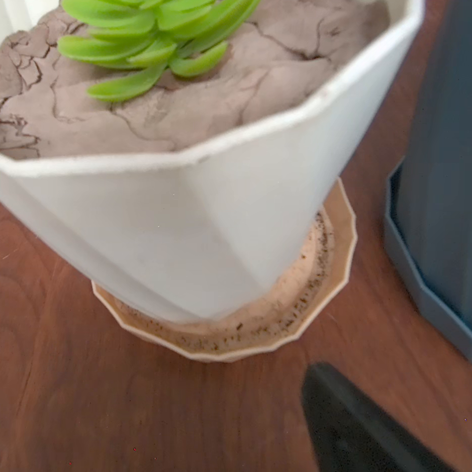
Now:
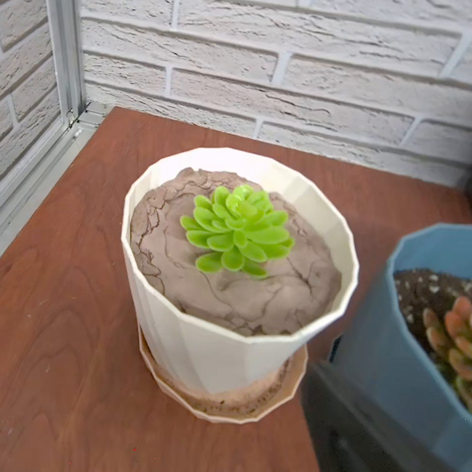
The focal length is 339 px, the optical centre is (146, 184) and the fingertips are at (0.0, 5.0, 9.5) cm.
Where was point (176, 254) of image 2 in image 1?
[71, 107]
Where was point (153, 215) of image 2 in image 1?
[28, 68]
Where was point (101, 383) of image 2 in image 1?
[55, 360]
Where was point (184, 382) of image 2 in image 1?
[162, 315]
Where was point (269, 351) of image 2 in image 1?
[255, 177]
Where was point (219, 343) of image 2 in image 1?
[130, 190]
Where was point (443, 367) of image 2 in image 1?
out of view
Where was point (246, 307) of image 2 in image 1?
[202, 129]
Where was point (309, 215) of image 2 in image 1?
out of view
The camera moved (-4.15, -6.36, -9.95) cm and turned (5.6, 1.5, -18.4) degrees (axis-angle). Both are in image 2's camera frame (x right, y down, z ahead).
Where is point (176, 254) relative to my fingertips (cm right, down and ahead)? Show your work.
In image 1: (71, 107)
Lens distortion: small
Corrected for the turn = (71, 107) rotated by (-5.6, -1.5, 18.4) degrees = (86, 120)
Disparity in y = 120 - 254 = -134 px
Pixels from centre = 120 - 184 = -64 px
Depth = (focal length * move down - pixels from centre * move ahead) / disparity = (339 * (-6.36) - (-64) * (-9.95)) / (-134) = (-2156.04 - 636.8) / (-134) = -2792.84 / (-134) = 20.8 cm
Right of the camera ~ 1.8 cm
Down from the camera ~ 4.0 cm
Offset = (right, down, depth) - fingertips = (1.8, 4.0, 20.8) - (0.0, 5.0, 9.5) = (1.8, -1.0, 11.3) cm
Between the fingers? no
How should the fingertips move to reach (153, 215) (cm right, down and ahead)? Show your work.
In image 1: (28, 68)
Lens distortion: small
Corrected for the turn = (28, 68) rotated by (-5.6, -1.5, 18.4) degrees = (59, 71)
Disparity in y = 71 - 215 = -144 px
Pixels from centre = 71 - 184 = -113 px
Depth = (focal length * move down - pixels from centre * move ahead) / disparity = (339 * (-6.36) - (-113) * (-9.95)) / (-144) = (-2156.04 - 1124.35) / (-144) = -3280.39 / (-144) = 22.8 cm
Right of the camera = (x - centre x) * depth / focal length = (153 - 146) * 22.8 / 339 = 0.5 cm
Down from the camera = (y - centre y) * depth / focal length = (215 - 184) * 22.8 / 339 = 2.1 cm
Offset = (right, down, depth) - fingertips = (0.5, 2.1, 22.8) - (0.0, 5.0, 9.5) = (0.5, -2.9, 13.3) cm
Between the fingers? no
